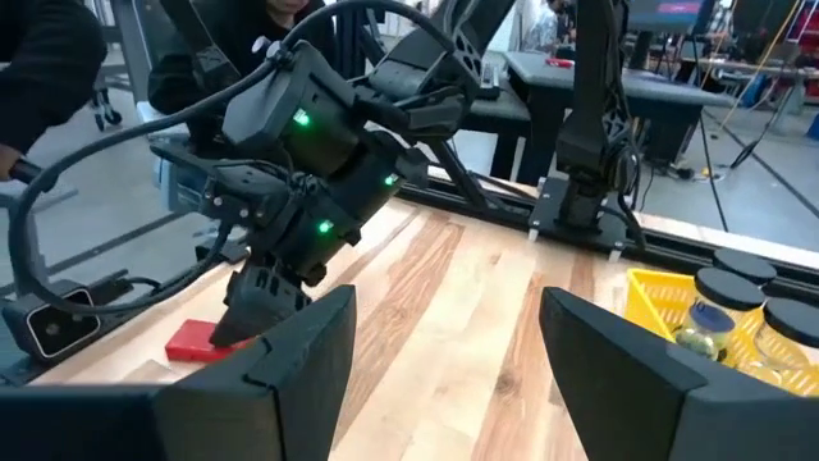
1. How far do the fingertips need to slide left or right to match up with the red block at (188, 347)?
I'd say 19.3 cm left.
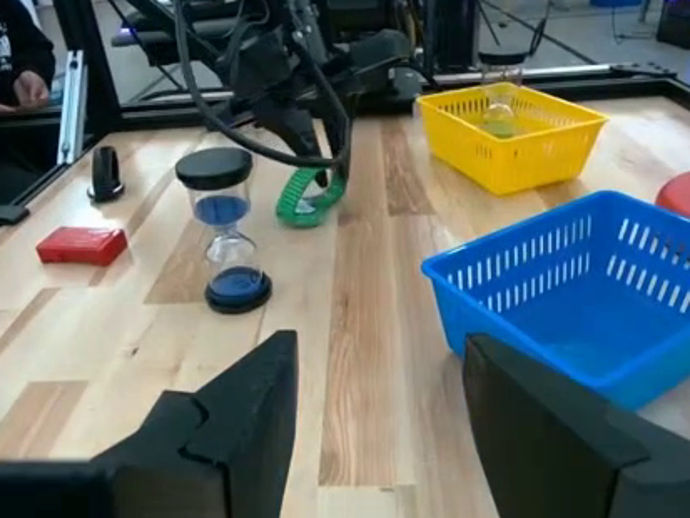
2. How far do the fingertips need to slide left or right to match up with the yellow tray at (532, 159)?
I'd say 16.1 cm right.
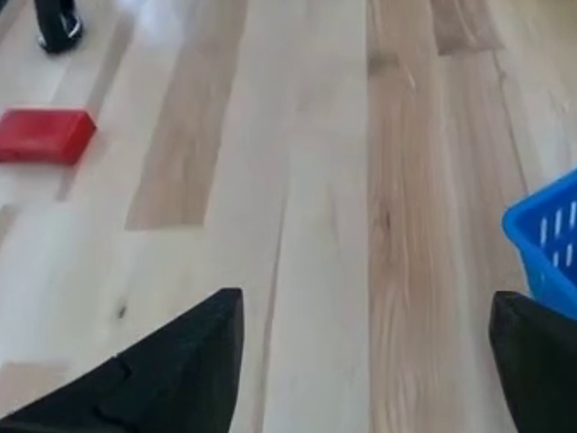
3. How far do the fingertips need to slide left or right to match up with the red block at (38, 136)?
I'd say 18.3 cm left.
